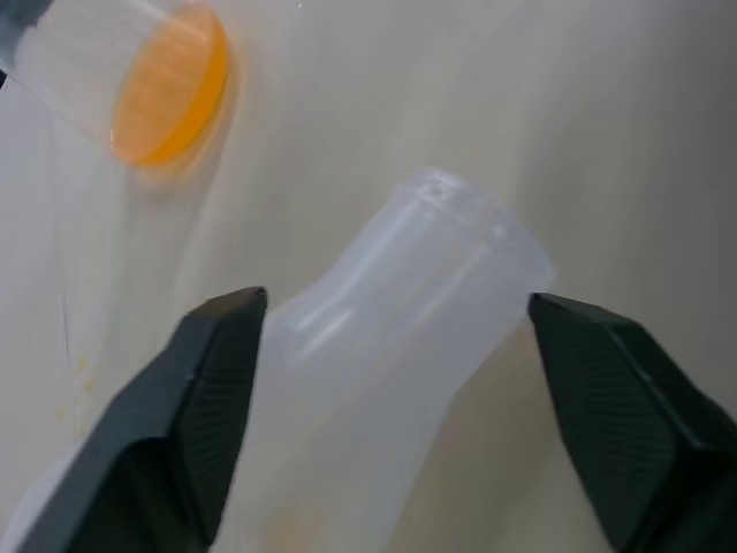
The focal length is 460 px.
1. Please compute the straight-line distance between the point at [259, 316] and the point at [546, 308].
A) 195 millimeters
B) 107 millimeters
C) 59 millimeters
C) 59 millimeters
2. Find the depth of the point at [586, 484].
A) 76 millimeters
B) 159 millimeters
A) 76 millimeters
3. What's the depth of the point at [211, 120] in this frame?
A) 24 millimeters
B) 53 millimeters
C) 256 millimeters
D) 116 millimeters
C) 256 millimeters
4. If I drew a straight line from the point at [211, 522] to the point at [211, 120], how long would it be?
A) 236 millimeters
B) 357 millimeters
A) 236 millimeters
5. depth from camera for the point at [546, 308]
A) 94 millimeters
B) 162 millimeters
A) 94 millimeters
6. In this picture, how far from the camera is the point at [259, 316]?
A) 63 millimeters
B) 90 millimeters
C) 44 millimeters
B) 90 millimeters
7. Range to the point at [165, 356]?
A) 21 millimeters
B) 37 millimeters
C) 120 millimeters
D) 67 millimeters
D) 67 millimeters
